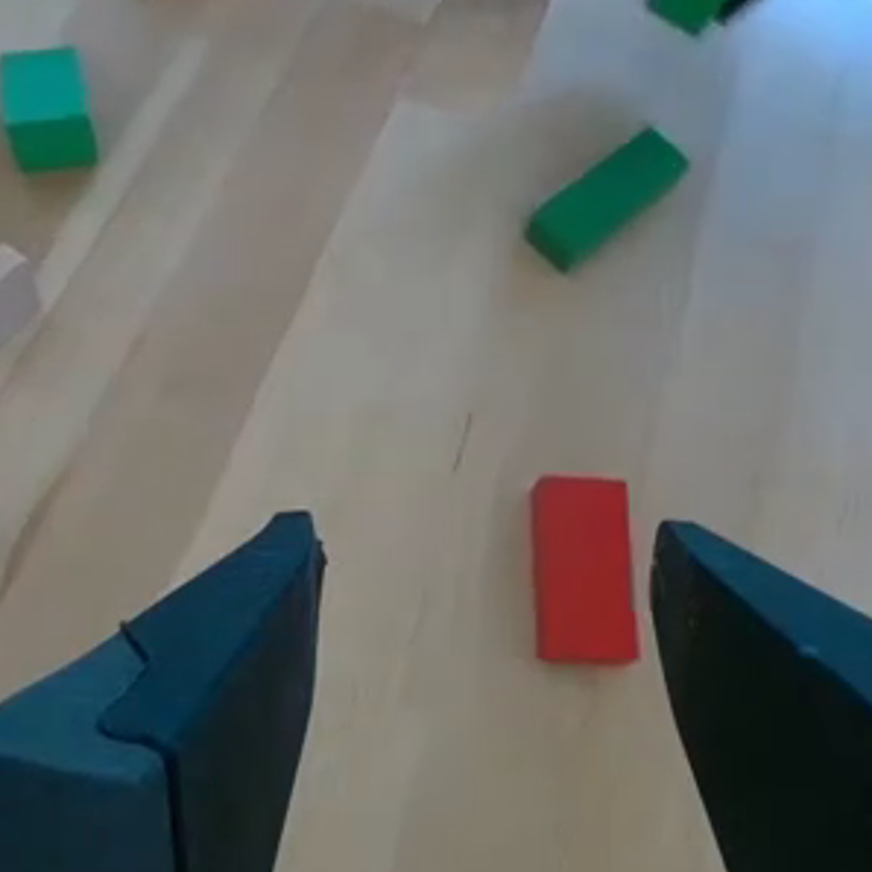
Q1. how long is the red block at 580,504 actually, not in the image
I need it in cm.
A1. 6.2

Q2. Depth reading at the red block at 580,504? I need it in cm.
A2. 32.8

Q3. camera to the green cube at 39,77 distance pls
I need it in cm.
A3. 37.0

